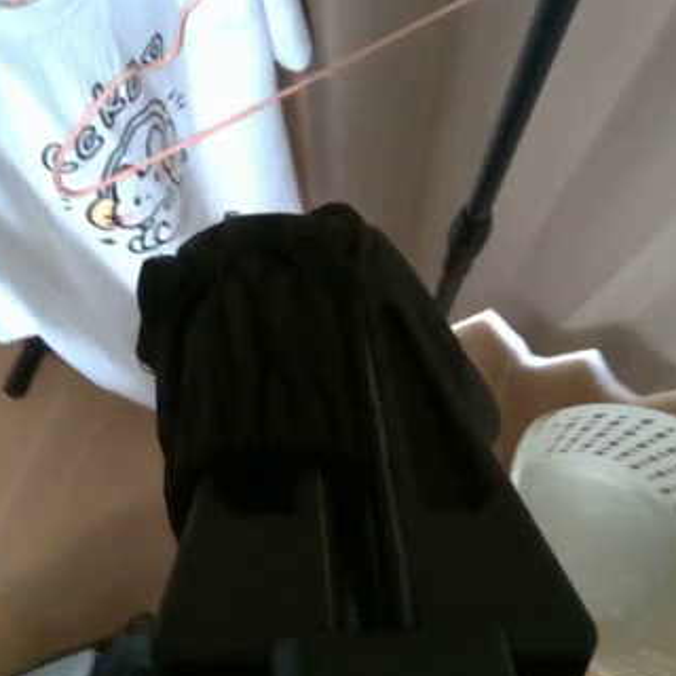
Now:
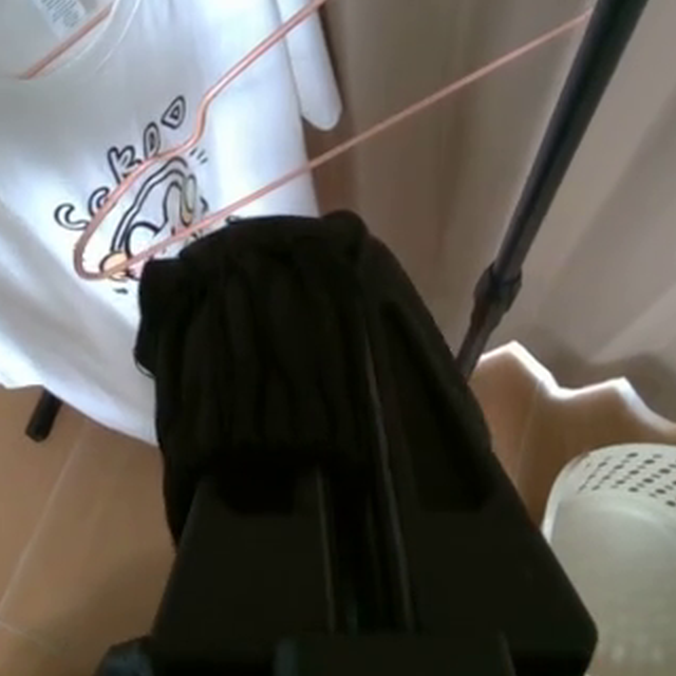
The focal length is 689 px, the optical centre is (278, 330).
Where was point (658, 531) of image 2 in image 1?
[622, 494]
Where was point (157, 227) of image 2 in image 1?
[141, 171]
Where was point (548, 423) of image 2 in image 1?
[519, 389]
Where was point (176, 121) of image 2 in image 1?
[155, 60]
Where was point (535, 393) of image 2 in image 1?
[509, 361]
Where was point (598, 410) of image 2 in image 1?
[569, 378]
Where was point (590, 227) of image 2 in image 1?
[566, 191]
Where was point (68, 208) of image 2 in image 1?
[56, 148]
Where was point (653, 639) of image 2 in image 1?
[614, 596]
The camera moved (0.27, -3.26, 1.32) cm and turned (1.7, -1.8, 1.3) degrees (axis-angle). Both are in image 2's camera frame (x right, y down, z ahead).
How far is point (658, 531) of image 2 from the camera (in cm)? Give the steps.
Same point in image 1: (622, 494)
Lens distortion: small
Corrected for the turn = (622, 494) rotated by (-1.7, 1.8, -1.3) degrees = (656, 510)
Parallax in y = 510 − 531 = -21 px
Pixels from centre = 510 − 330 = 180 px
Depth = (focal length × move down − pixels from centre × move ahead) / parallax = (689 × (-3.26) − 180 × 1.32) / (-21) = (-2246.14 − 237.6) / (-21) = -2483.74 / (-21) = 118.3 cm
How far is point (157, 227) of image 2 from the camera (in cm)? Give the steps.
Same point in image 1: (141, 171)
Lens distortion: small
Corrected for the turn = (141, 171) rotated by (-1.7, 1.8, -1.3) degrees = (161, 196)
Parallax in y = 196 − 227 = -31 px
Pixels from centre = 196 − 330 = -134 px
Depth = (focal length × move down − pixels from centre × move ahead) / parallax = (689 × (-3.26) − (-134) × 1.32) / (-31) = (-2246.14 − (-176.88)) / (-31) = -2069.26 / (-31) = 66.8 cm
